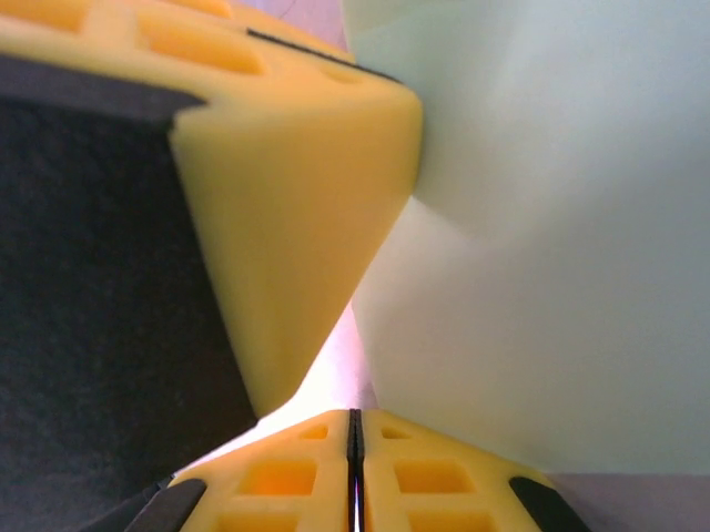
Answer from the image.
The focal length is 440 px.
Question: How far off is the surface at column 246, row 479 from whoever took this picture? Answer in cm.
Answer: ~6.4 centimeters.

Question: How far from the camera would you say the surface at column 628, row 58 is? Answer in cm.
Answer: ~4.0 centimeters.

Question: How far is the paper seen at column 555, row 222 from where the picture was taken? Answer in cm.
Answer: ~5.0 centimeters.

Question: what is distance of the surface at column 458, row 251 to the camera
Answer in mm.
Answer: ~62 millimeters.

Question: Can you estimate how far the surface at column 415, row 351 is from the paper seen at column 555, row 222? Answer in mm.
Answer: ~34 millimeters.

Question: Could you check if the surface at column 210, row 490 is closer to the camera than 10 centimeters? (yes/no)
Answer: Yes.

